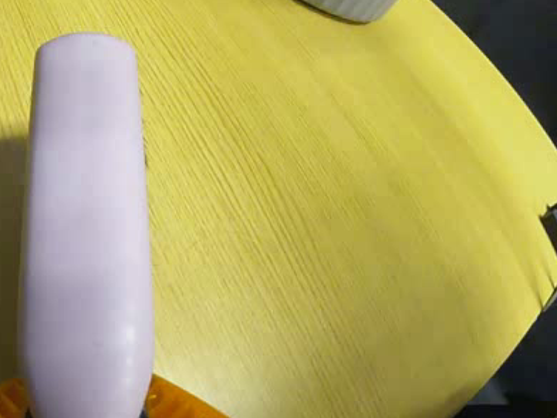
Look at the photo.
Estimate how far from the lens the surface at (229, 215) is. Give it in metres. about 0.238 m
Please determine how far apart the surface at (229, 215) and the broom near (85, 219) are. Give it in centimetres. about 13.4 cm
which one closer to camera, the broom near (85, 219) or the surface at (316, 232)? the broom near (85, 219)
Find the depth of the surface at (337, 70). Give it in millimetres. about 359 mm
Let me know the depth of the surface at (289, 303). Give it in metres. about 0.234 m
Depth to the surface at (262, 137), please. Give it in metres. about 0.276 m
